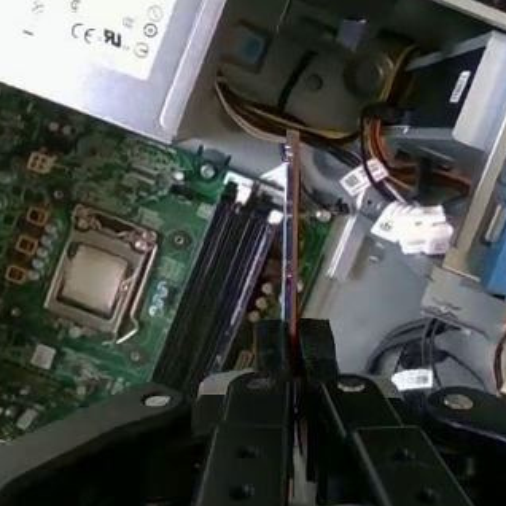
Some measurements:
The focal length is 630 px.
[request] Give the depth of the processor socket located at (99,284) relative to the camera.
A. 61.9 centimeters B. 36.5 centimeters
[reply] B
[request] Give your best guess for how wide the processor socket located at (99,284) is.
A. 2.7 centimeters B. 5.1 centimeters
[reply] B
